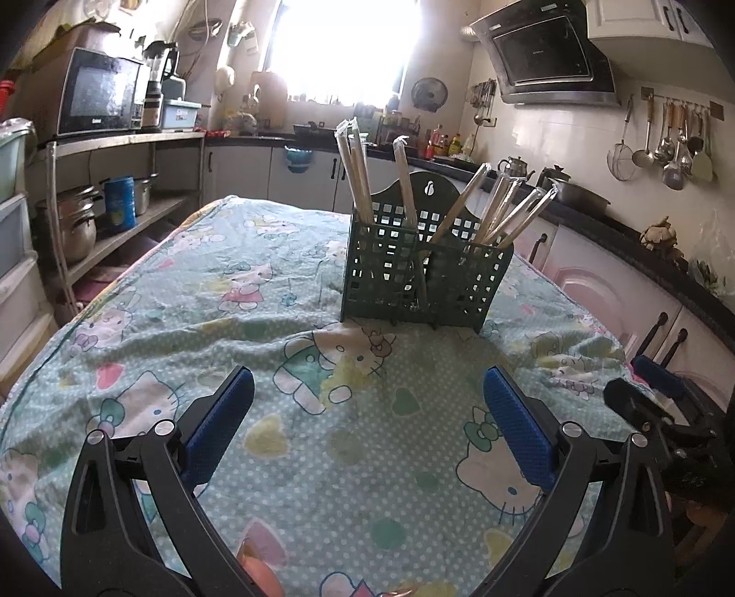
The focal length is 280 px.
- How far away from the viewer does the teal Hello Kitty cloth at pixel <322, 363> sit (meters)? Number only.
= 0.236
- Report the depth value at the surface at <404, 95>. Report lengths in meters. Number only.
= 1.827
- distance the teal Hello Kitty cloth at pixel <322, 363> and the surface at <198, 428>
Report lengths in meters. Number only.
= 0.171
- quick check: the surface at <512, 352> or the surface at <197, 141> closer to cam?
= surface at <512, 352>
